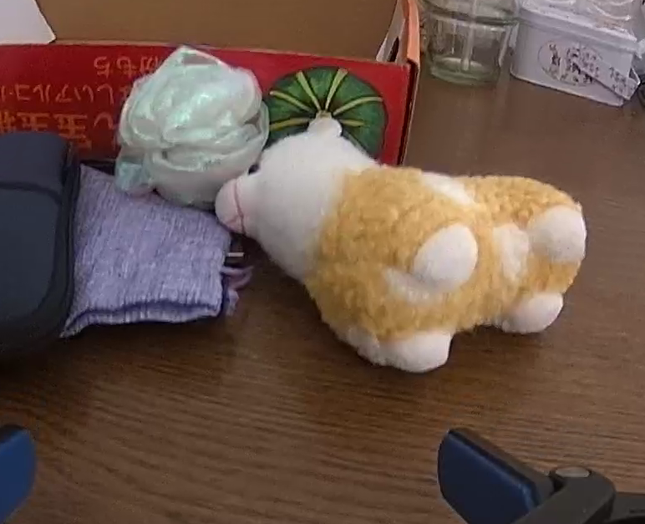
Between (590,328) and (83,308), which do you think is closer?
(83,308)

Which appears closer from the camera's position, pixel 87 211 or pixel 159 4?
pixel 87 211

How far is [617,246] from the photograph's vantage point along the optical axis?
11.30 inches

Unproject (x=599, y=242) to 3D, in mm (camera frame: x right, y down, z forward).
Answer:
(138, -10, 287)

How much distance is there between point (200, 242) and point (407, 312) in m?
0.087

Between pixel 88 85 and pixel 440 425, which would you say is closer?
pixel 440 425

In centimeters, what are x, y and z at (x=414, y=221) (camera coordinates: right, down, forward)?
(2.6, -1.2, 17.6)

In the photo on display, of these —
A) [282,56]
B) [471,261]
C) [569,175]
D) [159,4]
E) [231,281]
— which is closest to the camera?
[471,261]

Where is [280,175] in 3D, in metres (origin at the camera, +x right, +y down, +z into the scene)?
(-0.015, -0.032, 0.227)

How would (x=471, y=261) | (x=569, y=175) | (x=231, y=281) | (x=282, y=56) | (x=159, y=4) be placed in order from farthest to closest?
(x=159, y=4) > (x=569, y=175) > (x=282, y=56) > (x=231, y=281) > (x=471, y=261)

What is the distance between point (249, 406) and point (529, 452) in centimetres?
8.9

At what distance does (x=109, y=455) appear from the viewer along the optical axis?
16.5 centimetres

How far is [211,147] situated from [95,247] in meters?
0.058

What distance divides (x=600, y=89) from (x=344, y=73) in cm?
32.0

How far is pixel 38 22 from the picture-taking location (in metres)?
0.465

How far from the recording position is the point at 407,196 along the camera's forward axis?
0.183 m

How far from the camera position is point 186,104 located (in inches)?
8.81

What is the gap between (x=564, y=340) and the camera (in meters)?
0.226

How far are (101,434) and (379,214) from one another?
4.14 inches

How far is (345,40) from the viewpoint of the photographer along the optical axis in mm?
465

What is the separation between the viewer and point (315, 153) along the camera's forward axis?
23.1cm

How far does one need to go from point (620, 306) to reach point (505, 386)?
0.271 ft

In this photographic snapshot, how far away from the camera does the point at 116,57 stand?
26.2 cm
